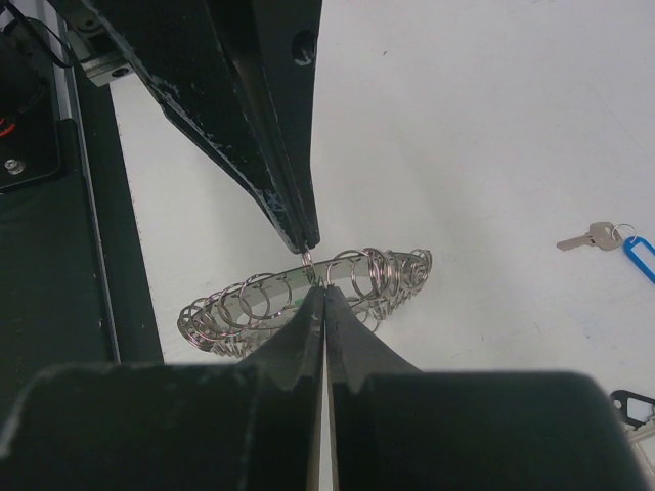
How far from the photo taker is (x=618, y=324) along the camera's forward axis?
29.8cm

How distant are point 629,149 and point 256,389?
442 millimetres

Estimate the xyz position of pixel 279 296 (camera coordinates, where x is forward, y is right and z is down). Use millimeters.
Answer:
(187, -23, 21)

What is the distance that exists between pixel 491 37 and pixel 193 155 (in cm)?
32.8

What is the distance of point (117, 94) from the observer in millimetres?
386

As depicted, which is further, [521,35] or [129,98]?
[521,35]

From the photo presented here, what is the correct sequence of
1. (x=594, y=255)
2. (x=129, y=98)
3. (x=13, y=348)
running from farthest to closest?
(x=129, y=98) > (x=594, y=255) > (x=13, y=348)

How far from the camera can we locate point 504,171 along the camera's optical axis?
1.149ft

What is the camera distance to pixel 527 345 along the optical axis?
292 millimetres

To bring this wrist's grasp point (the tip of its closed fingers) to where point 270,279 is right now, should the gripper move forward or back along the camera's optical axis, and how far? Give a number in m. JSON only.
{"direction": "forward", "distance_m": 0.030}

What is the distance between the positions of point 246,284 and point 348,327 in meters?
0.088

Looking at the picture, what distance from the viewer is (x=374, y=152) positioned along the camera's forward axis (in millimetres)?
358

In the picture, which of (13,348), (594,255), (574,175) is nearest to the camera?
(13,348)

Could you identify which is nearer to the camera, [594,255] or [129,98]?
[594,255]

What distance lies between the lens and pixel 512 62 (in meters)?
0.400

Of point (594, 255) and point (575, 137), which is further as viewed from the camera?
point (575, 137)

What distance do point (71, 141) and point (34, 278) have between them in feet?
0.427

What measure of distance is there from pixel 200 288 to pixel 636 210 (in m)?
0.367

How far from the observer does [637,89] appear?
0.387 metres

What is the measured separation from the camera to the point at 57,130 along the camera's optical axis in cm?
35.7

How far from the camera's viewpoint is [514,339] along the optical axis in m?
0.294

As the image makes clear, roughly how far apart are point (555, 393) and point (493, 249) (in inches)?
12.28

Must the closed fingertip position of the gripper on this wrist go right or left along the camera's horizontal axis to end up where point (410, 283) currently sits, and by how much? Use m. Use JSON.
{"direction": "right", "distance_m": 0.045}

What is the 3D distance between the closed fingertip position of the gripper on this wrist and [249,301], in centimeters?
4.8

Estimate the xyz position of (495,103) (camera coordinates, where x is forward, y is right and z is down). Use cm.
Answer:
(37.9, 16.0, -14.0)

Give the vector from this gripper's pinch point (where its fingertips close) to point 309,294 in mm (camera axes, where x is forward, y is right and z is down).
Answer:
(-12, -5, -3)

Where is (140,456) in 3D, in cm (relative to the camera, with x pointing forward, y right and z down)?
(2.9, -1.4, 1.5)
